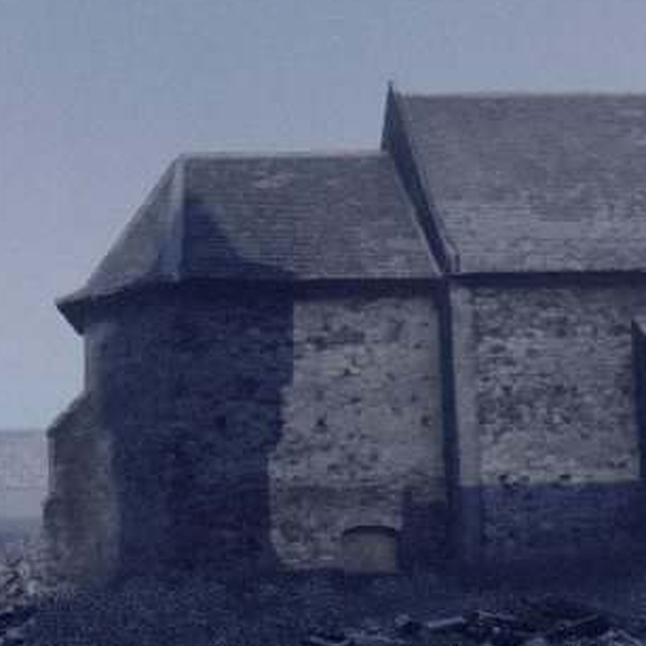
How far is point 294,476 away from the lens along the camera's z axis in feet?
48.9

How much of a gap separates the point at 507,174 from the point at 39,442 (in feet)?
198

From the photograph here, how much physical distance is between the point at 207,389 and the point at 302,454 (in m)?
2.60

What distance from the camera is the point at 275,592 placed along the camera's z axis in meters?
13.3

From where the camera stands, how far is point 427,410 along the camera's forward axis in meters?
15.9

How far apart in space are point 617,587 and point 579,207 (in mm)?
9037

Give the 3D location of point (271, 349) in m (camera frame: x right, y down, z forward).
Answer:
(-1.23, 0.65, 15.48)

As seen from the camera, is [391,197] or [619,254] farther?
[391,197]

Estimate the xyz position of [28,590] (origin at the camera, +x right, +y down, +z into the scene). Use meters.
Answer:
(-6.51, 5.87, 13.48)

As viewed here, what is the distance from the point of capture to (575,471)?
15.5 m

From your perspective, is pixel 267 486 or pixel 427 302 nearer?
pixel 267 486

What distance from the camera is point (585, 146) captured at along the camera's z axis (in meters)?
20.2

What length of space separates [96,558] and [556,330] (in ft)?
39.4

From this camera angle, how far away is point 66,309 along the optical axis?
17.2 meters

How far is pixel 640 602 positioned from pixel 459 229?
8.93 m

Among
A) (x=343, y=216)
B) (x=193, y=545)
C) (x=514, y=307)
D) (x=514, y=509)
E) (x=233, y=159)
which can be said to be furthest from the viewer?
(x=233, y=159)

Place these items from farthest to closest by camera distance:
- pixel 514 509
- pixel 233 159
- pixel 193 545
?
1. pixel 233 159
2. pixel 514 509
3. pixel 193 545

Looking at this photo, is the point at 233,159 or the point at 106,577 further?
the point at 233,159

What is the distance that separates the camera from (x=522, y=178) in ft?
61.8

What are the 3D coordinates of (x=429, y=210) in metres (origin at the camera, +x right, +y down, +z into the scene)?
(2.38, -2.52, 17.21)

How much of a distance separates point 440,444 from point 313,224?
6134 mm

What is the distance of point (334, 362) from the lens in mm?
15694

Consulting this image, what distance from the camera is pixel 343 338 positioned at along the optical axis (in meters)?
15.9
